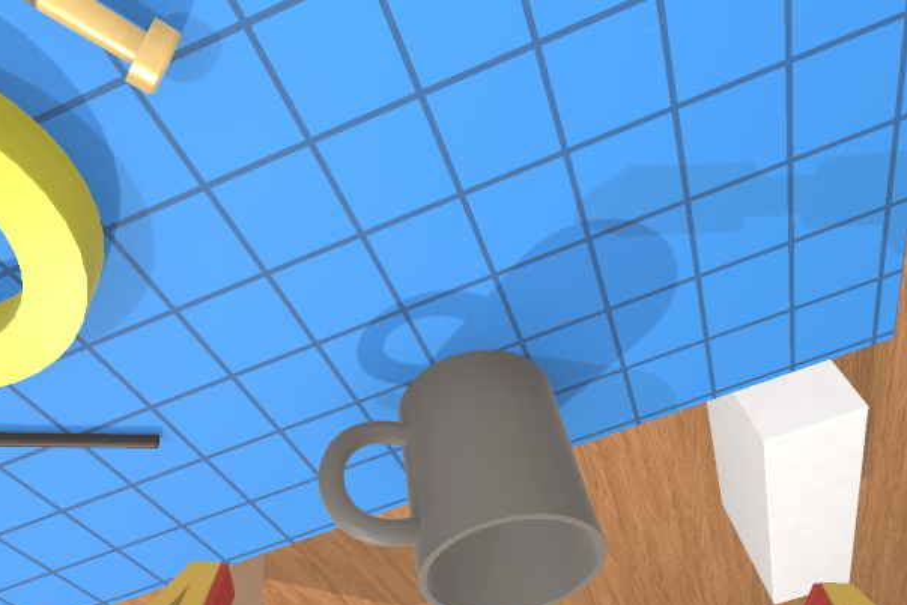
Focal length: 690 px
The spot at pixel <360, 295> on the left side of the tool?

yep

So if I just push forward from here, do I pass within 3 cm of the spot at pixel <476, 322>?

nope

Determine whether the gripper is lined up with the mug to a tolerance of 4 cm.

nope

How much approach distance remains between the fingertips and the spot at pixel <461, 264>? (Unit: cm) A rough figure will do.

approx. 17 cm

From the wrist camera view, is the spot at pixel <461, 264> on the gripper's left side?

yep

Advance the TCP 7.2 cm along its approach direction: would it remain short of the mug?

yep

